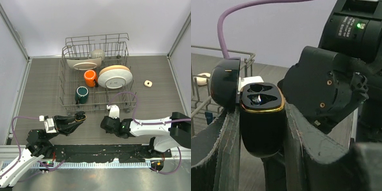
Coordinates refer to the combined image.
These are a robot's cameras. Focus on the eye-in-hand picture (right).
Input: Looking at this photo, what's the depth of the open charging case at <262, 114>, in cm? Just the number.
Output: 12.3
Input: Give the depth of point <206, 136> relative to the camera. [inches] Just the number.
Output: 3.6
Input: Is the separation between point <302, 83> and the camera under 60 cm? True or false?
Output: true
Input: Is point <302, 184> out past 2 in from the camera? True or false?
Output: true
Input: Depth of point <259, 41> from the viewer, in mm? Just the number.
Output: 867
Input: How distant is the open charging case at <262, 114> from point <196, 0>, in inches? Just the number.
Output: 34.9
